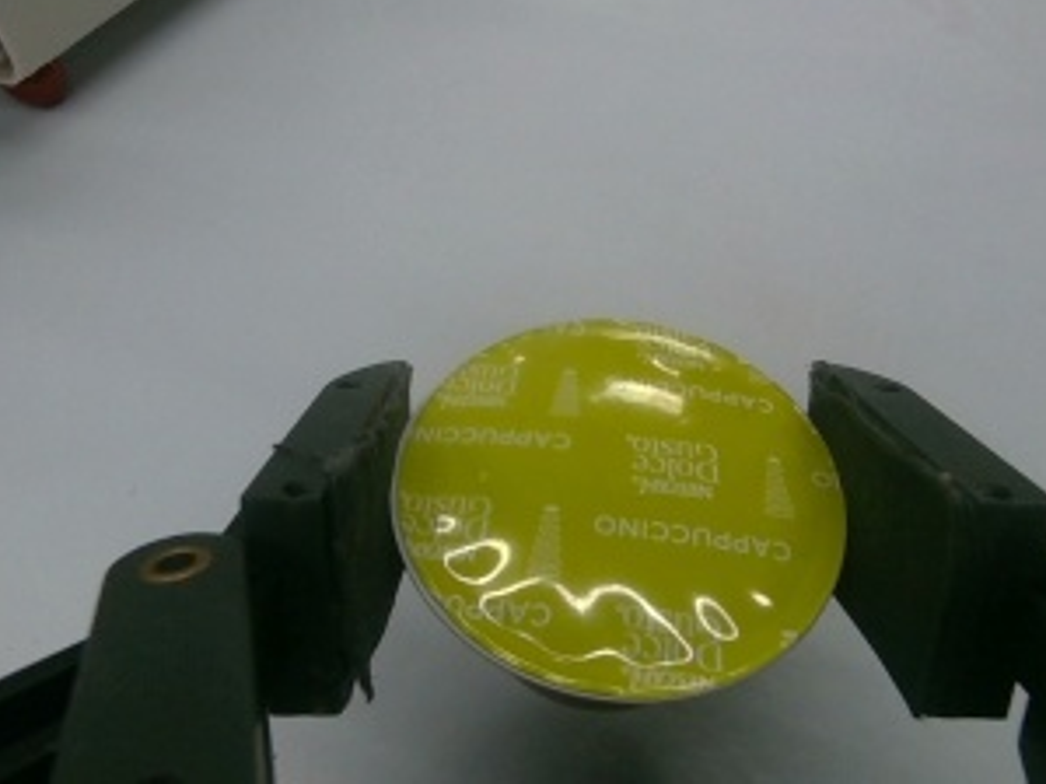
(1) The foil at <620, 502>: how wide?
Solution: I'd say 2.0 in.
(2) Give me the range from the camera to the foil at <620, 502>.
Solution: Approximately 3.3 in.
